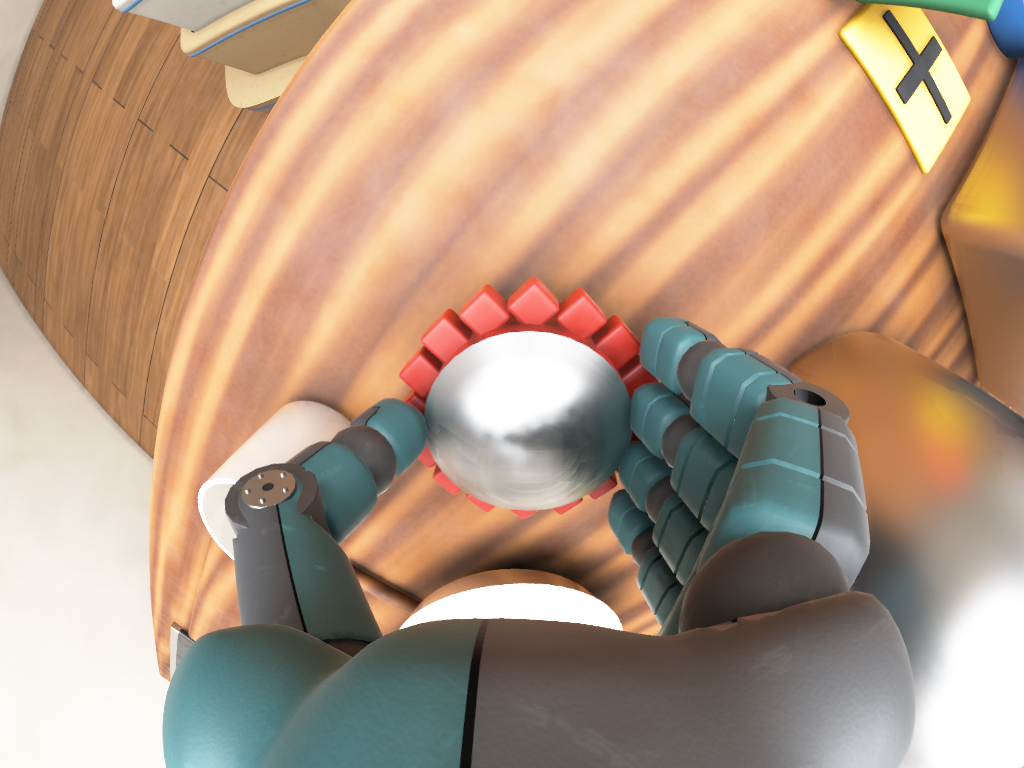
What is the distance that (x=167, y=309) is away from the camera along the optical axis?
1.15m

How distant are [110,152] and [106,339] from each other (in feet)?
2.77

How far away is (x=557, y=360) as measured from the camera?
15.1 cm

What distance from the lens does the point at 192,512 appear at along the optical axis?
29.6 centimetres

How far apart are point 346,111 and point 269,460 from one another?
0.18 metres

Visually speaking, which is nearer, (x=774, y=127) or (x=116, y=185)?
(x=774, y=127)

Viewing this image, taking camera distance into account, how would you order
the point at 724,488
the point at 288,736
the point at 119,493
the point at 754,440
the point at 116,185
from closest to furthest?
the point at 288,736
the point at 754,440
the point at 724,488
the point at 116,185
the point at 119,493

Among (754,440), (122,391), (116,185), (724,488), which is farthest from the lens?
(122,391)

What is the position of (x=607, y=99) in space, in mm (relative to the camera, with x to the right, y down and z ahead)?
(45, -134, 157)

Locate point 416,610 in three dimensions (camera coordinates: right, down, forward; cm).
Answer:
(-6.6, 15.6, 24.7)

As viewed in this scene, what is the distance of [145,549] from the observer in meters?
1.19

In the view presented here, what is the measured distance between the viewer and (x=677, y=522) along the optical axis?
13.0 centimetres

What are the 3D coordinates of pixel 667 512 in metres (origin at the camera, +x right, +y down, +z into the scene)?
(0.056, 0.047, 0.136)

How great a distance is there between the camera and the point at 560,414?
5.80 inches

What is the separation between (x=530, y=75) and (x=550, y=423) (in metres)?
0.16

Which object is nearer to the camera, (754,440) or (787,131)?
(754,440)

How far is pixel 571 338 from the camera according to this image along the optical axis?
154 mm

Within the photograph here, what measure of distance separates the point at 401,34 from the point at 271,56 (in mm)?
885

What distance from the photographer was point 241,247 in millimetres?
192

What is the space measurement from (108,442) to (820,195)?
8.280 feet

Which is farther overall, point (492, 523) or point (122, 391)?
point (122, 391)

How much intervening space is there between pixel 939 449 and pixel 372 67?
308 millimetres

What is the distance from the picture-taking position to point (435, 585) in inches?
12.06
